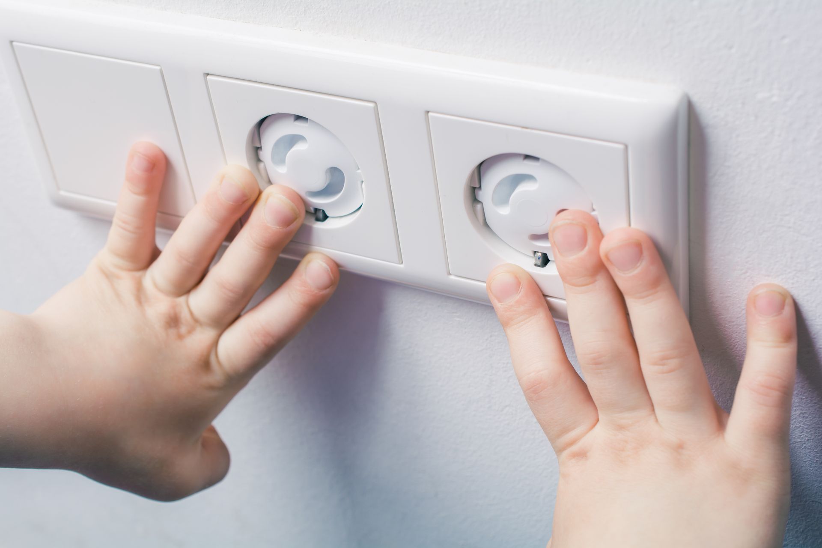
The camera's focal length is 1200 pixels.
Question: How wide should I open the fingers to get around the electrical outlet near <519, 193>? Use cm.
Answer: Around 5.1 cm.

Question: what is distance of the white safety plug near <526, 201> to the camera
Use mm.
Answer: Around 331 mm.

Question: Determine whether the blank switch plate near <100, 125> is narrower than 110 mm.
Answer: Yes.

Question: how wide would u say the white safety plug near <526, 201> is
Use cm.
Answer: Around 3.4 cm.

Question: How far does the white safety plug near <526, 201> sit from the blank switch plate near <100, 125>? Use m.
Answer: Around 0.143 m.

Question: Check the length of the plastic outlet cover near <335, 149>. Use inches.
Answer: Around 3.0 in.

